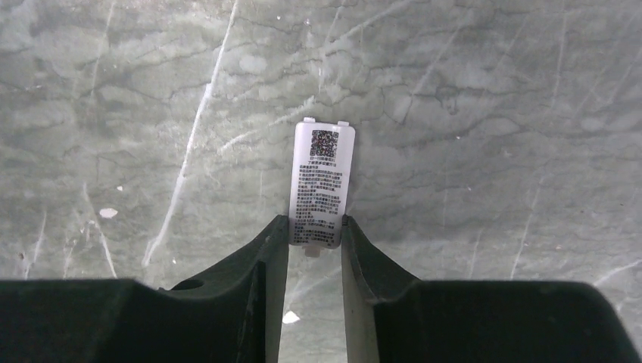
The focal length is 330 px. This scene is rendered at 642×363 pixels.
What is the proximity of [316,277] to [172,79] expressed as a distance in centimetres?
11.3

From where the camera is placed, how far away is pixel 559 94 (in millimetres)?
132

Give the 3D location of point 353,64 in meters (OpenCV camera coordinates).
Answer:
(0.010, -0.044, 0.126)

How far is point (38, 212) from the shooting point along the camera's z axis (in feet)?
0.496

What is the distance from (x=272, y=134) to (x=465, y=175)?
0.087 meters

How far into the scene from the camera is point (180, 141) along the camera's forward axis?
13.8cm

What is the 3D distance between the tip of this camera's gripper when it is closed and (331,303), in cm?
5.7

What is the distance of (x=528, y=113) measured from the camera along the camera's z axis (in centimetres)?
13.5

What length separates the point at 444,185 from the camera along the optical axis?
0.149 metres

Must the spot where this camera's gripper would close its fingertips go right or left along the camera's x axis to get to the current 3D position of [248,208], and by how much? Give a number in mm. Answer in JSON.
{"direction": "left", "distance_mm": 31}

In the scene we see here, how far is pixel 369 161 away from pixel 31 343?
0.408ft

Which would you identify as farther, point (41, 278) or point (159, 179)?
point (41, 278)

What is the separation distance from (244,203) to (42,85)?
9.1 cm

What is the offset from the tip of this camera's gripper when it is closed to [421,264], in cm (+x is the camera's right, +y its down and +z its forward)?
(5.4, 2.4, 1.8)

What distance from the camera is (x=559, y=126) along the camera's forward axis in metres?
0.138

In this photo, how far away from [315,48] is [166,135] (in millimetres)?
72

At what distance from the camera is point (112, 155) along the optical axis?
14.0 cm

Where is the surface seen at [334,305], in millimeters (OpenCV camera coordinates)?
(4, 68, 179)

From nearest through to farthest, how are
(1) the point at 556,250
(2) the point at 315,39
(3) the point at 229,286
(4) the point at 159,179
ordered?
(3) the point at 229,286, (2) the point at 315,39, (4) the point at 159,179, (1) the point at 556,250

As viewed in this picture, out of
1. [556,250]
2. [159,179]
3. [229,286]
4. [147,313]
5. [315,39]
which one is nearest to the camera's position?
[147,313]

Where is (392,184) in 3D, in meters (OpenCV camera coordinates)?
(0.030, 0.002, 0.148)

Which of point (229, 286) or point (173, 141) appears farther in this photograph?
point (173, 141)

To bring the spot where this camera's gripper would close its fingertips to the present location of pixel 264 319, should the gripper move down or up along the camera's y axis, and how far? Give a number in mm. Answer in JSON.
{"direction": "down", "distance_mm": 17}

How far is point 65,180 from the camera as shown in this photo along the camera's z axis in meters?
0.145

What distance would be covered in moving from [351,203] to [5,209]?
160 millimetres

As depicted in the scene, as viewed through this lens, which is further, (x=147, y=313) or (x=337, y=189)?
(x=337, y=189)

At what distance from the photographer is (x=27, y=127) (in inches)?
5.29
